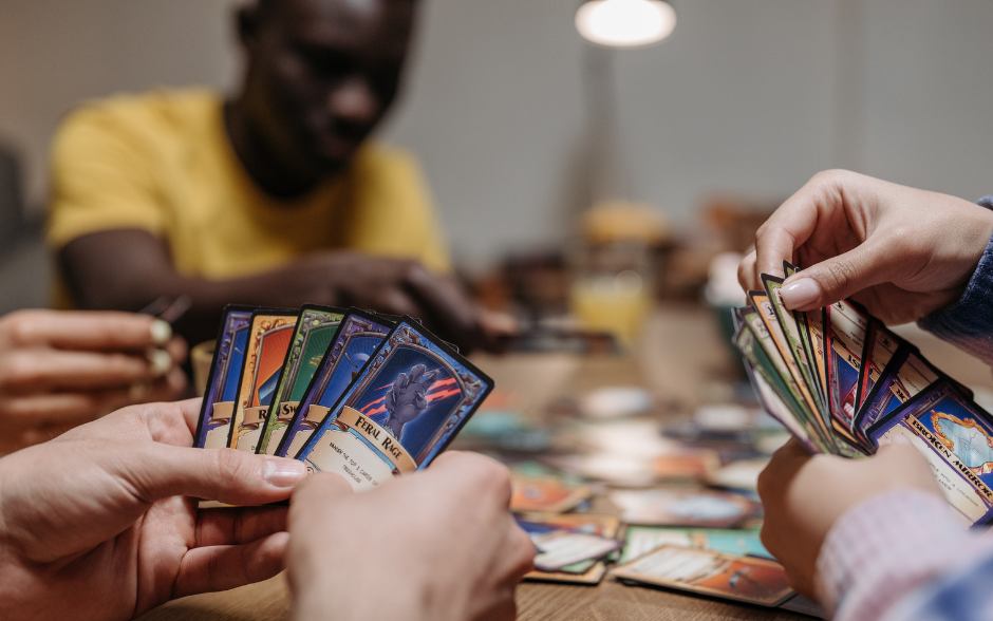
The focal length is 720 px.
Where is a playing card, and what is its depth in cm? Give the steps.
Pixel: (396, 409)
Opposite edges: (316, 470), (460, 356)
Size in pixels = √((460 − 316)² + (470 − 356)²) = 184 px
Real size ≈ 8.8 cm
Depth = focal length × real size / size in pixels = 720 × 8.8 / 184 = 34.4 cm
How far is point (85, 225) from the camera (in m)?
0.777
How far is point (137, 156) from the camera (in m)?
0.885
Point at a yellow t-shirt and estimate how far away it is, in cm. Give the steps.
Pixel: (219, 198)
Opposite edges: (54, 160), (441, 232)
Size in pixels = √((441 − 54)² + (232 − 160)²) = 394 px
Real size ≈ 50.8 cm
Depth = focal length × real size / size in pixels = 720 × 50.8 / 394 = 92.8 cm
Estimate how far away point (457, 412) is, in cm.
35.0
